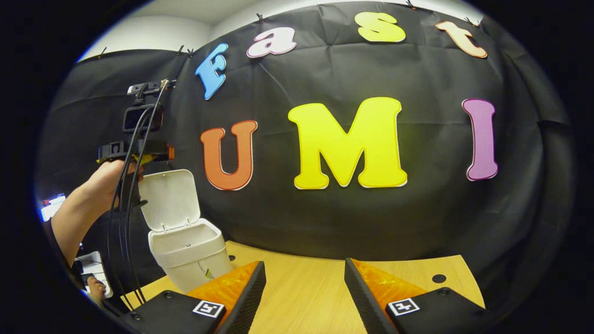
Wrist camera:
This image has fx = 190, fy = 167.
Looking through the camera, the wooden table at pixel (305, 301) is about 41.2 cm away.
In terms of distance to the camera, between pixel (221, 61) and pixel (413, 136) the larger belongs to pixel (221, 61).
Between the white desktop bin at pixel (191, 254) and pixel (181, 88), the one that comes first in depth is the white desktop bin at pixel (191, 254).
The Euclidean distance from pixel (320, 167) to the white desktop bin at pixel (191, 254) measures 46.7 cm.
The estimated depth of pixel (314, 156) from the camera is 58.4 cm.
